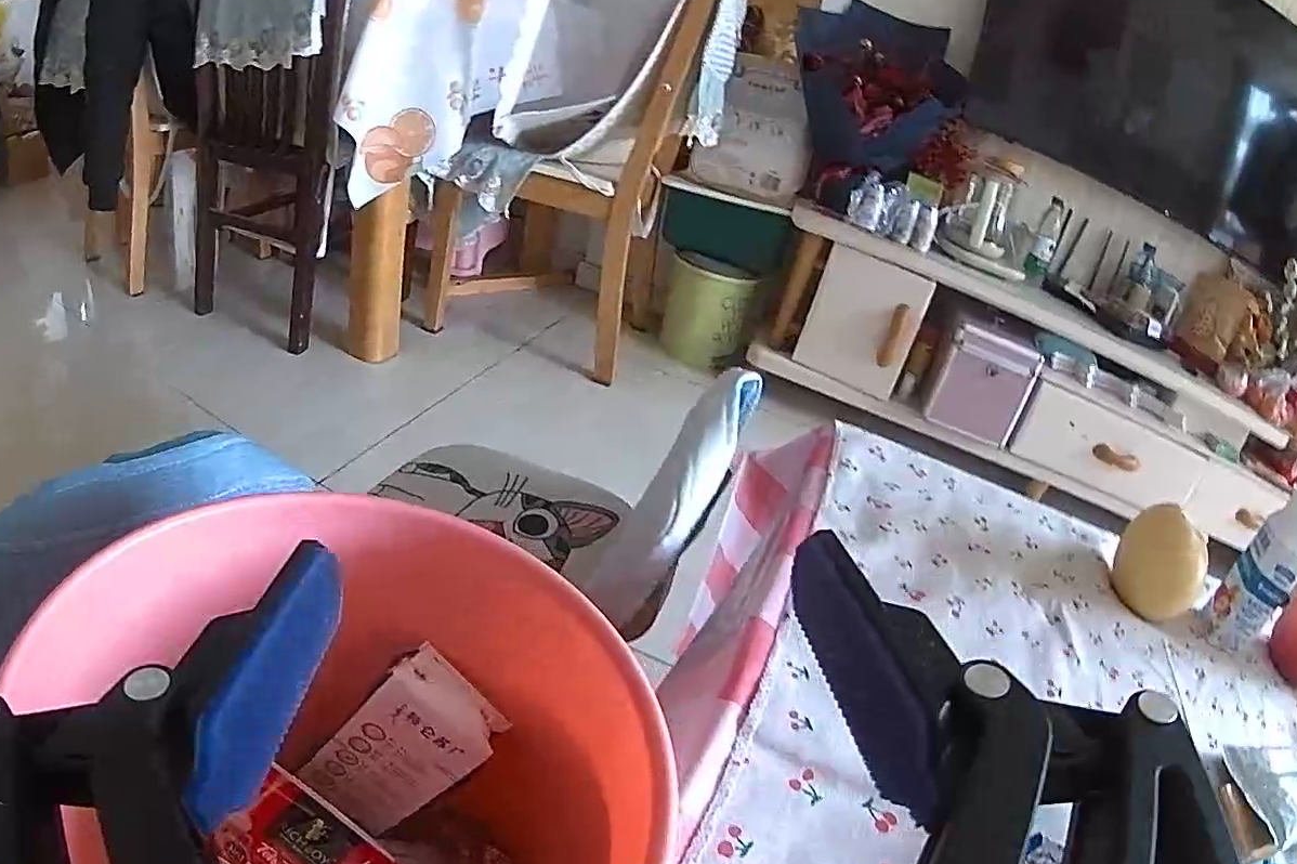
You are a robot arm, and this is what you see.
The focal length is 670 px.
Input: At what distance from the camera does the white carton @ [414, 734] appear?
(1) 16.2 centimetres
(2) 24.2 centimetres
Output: 2
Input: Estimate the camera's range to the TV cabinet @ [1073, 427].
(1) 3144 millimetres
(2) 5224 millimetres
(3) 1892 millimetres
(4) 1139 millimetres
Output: 4
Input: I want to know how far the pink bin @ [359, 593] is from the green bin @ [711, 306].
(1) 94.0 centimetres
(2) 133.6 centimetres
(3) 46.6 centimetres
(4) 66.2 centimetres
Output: 2
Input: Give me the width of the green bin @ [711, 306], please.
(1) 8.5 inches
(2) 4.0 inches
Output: 1
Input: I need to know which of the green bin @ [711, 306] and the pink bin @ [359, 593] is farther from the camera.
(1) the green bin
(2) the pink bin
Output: 1
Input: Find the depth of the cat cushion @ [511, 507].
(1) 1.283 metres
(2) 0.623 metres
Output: 2
